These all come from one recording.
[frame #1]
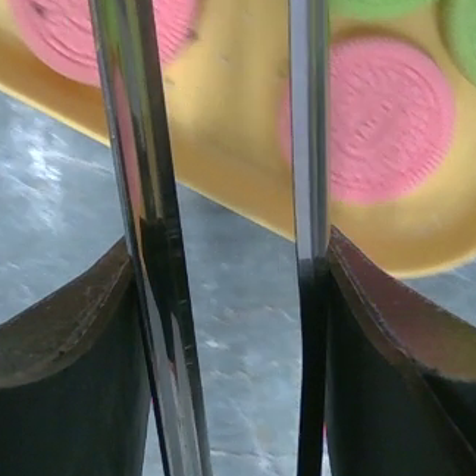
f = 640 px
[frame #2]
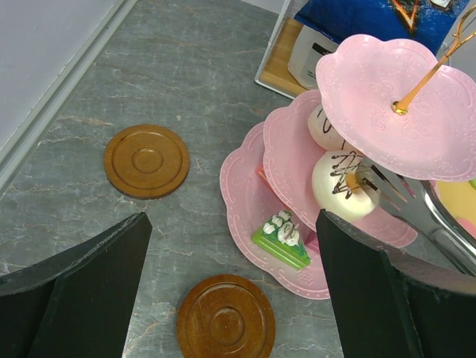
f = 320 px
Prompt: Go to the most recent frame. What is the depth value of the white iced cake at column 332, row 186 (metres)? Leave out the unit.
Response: 0.279

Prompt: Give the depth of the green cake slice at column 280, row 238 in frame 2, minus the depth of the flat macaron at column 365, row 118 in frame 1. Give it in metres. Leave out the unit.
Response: 0.216

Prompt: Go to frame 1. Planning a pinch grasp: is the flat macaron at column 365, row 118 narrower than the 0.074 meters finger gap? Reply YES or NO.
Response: YES

